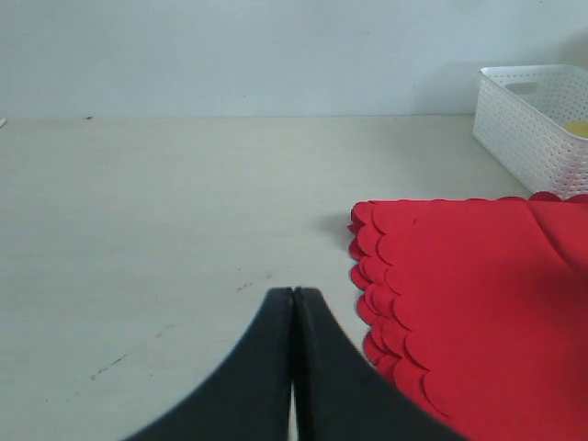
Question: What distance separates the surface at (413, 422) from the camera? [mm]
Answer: It's about 63 millimetres away.

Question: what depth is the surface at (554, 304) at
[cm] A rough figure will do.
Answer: Somewhere near 38 centimetres.

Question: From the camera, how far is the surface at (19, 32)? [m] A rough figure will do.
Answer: 0.60 metres.

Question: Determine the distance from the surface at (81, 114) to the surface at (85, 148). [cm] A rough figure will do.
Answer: It's about 10 centimetres.

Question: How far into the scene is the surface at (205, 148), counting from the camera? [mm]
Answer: It's 599 millimetres away.

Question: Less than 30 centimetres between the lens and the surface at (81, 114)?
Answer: nope

